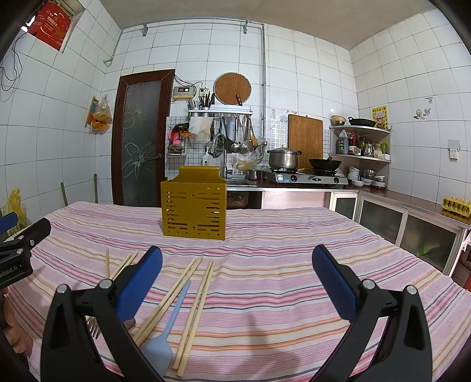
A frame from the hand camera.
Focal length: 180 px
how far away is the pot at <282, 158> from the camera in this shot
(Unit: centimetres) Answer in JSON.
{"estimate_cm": 138.0}

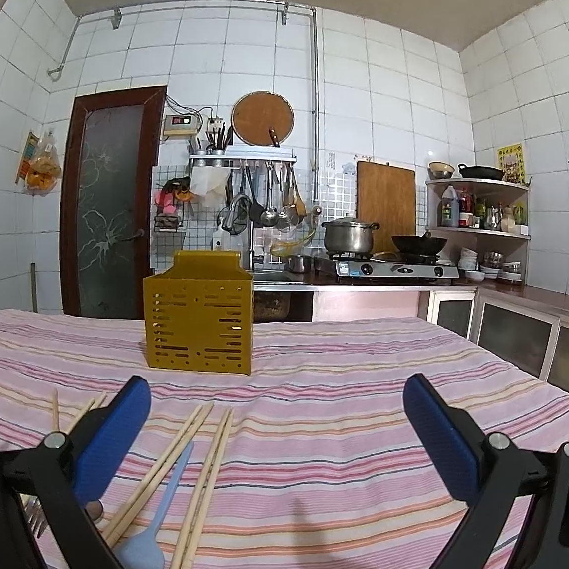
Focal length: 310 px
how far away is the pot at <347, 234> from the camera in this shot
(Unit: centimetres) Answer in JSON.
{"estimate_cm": 139.7}

